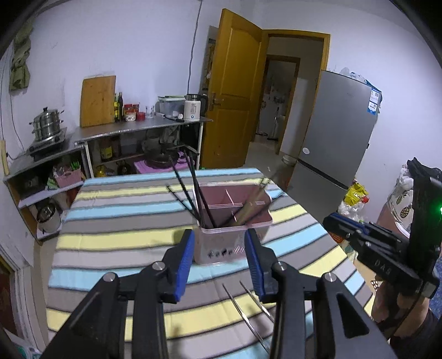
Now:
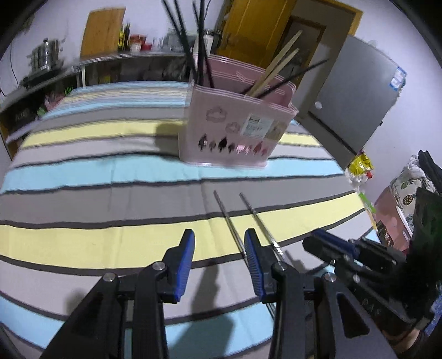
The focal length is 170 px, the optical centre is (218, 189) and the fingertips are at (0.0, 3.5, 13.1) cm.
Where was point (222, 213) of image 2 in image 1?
[229, 296]
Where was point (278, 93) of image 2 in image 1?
[259, 204]
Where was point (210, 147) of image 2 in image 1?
[216, 255]
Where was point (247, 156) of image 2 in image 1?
[242, 252]
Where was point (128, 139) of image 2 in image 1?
[155, 249]
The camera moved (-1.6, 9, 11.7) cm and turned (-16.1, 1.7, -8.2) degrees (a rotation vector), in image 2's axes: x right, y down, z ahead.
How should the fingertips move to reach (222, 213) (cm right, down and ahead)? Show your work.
Same point in image 1: (229, 296)
Lens distortion: too large to triangulate
Estimated depth ≈ 19.8 cm
Right of the camera = (x - centre x) * depth / focal length = (222 - 218) * 19.8 / 170 = 0.5 cm
Down from the camera = (y - centre y) * depth / focal length = (213 - 189) * 19.8 / 170 = 2.8 cm
From the fingertips = (right, down, depth) - fingertips = (0.5, 2.8, 19.8) - (0.0, 3.5, 13.1) = (0.5, -0.7, 6.7) cm
Would the fingertips close on that exact spot? no
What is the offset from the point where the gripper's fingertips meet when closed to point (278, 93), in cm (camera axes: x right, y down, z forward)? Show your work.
Same point in image 1: (259, 204)
Lens distortion: too large to triangulate
Estimated depth ≈ 21.5 cm
Right of the camera ≈ 9.0 cm
Down from the camera ≈ -14.4 cm
From the fingertips = (right, down, depth) - fingertips = (9.0, -14.4, 21.5) - (0.0, 3.5, 13.1) = (9.0, -17.9, 8.4) cm
Would the fingertips close on that exact spot? no
